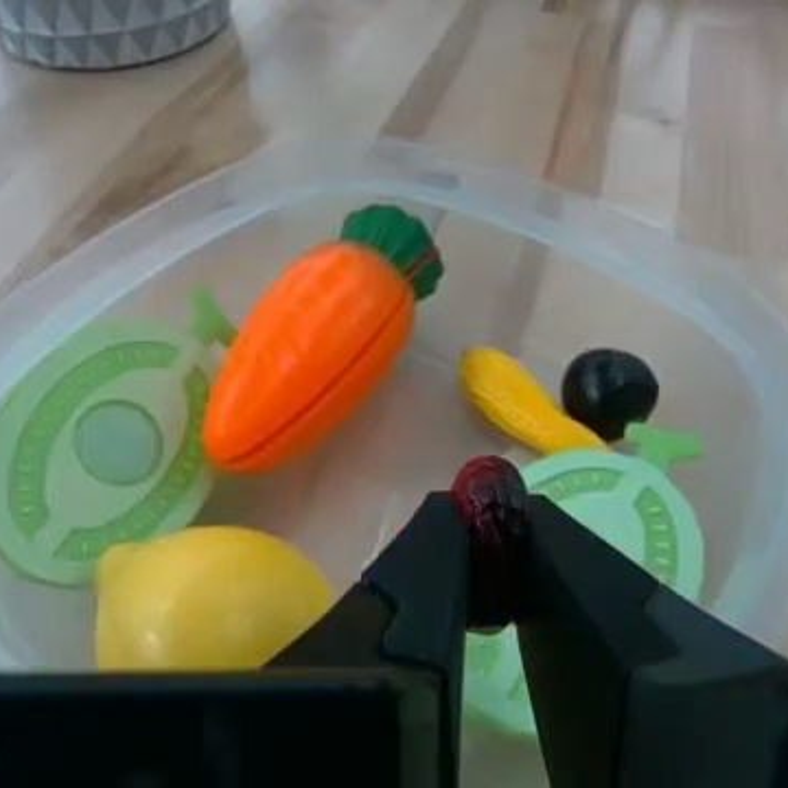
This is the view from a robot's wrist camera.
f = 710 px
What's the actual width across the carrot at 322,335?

4.0 cm or so.

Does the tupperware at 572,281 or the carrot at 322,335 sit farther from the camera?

That would be the tupperware.

